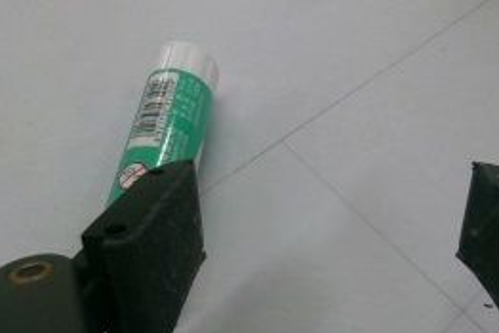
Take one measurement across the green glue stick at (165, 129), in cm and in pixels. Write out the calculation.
Real size ≈ 2.3 cm
Edge pixels: (136, 120), (202, 142)
Size in the image = √((202 − 136)² + (142 − 120)²) = 70 px
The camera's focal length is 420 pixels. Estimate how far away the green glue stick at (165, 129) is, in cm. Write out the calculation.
Depth = focal length × real size / size in the image = 420 × 2.3 / 70 = 13.8 cm
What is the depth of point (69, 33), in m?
0.19
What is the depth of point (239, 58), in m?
0.18
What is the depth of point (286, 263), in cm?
14.2
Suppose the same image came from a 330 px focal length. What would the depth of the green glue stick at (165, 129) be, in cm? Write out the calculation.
Depth = focal length × real size / size in the image = 330 × 2.3 / 70 = 10.8 cm
